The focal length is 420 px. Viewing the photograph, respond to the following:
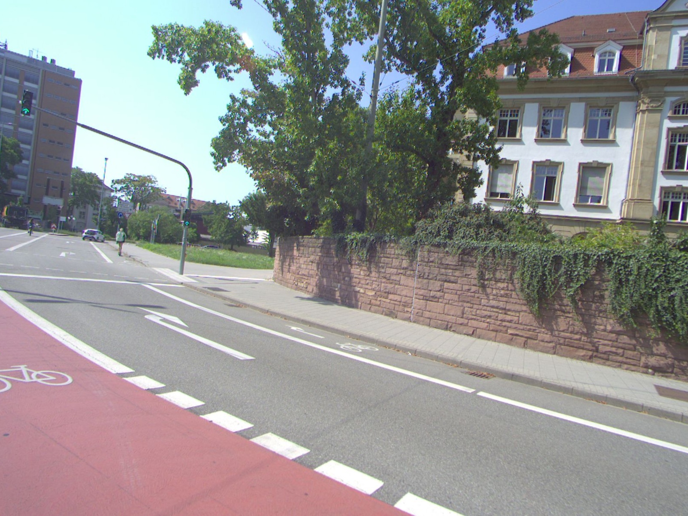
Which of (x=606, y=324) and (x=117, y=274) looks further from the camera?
(x=117, y=274)

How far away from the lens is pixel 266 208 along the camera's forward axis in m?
21.3

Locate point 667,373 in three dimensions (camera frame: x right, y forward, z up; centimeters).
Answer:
(670, 834, -230)

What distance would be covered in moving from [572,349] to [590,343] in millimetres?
404

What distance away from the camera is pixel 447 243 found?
11.8 m

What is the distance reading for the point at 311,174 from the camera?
16917 millimetres

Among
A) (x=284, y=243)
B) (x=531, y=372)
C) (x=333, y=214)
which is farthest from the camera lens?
(x=284, y=243)

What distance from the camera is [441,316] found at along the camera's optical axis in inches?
464

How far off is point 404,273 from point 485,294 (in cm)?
279

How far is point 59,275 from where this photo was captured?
46.3ft

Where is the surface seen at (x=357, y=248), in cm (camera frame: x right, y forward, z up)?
(49, 1470, 32)

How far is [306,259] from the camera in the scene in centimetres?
1818

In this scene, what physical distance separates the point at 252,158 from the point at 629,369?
17559mm

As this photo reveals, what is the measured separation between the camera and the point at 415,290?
12582 millimetres

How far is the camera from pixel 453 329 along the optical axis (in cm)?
1149

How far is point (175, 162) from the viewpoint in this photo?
68.2 ft

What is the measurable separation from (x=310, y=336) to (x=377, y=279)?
5.16 metres

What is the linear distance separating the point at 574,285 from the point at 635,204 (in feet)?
72.4

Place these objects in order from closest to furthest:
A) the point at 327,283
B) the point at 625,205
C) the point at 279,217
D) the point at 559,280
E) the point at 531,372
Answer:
the point at 531,372 < the point at 559,280 < the point at 327,283 < the point at 279,217 < the point at 625,205

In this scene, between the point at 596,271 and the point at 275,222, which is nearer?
the point at 596,271

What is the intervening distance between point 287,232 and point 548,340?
14.0 m

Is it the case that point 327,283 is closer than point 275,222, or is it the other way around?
point 327,283

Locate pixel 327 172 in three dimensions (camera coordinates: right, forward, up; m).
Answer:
(-0.64, 17.52, 3.37)
